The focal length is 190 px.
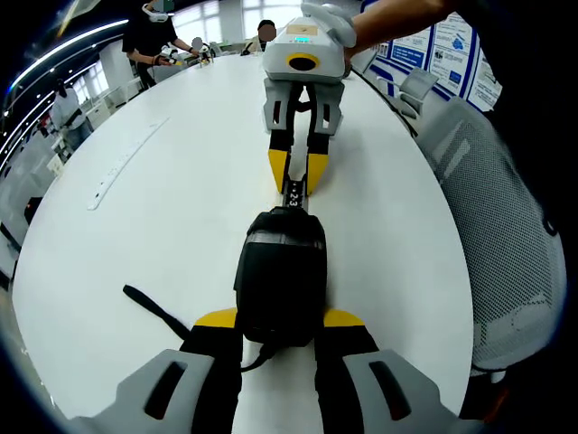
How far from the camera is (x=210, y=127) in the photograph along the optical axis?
0.33 meters

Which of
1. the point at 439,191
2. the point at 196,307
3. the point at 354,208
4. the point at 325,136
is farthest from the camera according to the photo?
the point at 439,191

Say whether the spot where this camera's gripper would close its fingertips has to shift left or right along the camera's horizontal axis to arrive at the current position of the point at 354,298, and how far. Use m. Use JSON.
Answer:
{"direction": "right", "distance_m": 0.061}

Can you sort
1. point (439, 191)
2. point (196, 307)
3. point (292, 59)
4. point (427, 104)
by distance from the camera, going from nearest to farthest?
1. point (292, 59)
2. point (196, 307)
3. point (439, 191)
4. point (427, 104)

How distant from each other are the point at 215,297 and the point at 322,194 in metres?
0.17

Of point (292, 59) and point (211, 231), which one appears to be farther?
point (211, 231)

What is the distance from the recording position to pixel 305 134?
0.30 metres

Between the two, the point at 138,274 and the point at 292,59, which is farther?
the point at 138,274

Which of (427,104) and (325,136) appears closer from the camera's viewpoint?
(325,136)

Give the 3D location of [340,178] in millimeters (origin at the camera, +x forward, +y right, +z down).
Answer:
(244, 74, -57)

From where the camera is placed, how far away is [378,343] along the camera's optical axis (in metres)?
0.14

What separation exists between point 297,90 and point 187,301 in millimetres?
254

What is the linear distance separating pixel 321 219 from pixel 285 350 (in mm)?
138

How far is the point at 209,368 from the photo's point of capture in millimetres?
51

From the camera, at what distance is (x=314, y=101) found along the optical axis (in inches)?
7.12

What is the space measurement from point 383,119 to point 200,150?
400mm

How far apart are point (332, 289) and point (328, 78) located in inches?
7.91

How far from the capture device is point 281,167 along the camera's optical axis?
20.7 cm

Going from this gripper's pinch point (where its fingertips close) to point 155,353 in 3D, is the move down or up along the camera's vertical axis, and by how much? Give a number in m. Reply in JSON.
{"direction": "down", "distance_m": 0.071}

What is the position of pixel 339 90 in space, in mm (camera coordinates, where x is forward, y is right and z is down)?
(167, 59, -142)

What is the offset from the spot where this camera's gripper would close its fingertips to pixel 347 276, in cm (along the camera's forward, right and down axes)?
(5.8, 5.6, -0.6)

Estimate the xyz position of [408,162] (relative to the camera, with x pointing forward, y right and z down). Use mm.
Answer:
(274, 217, -104)

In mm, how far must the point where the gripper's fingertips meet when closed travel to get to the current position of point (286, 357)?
56

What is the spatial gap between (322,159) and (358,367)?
0.19 m

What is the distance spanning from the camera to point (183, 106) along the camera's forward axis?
426mm

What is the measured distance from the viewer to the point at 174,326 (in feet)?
0.45

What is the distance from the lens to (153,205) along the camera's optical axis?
21.9 cm
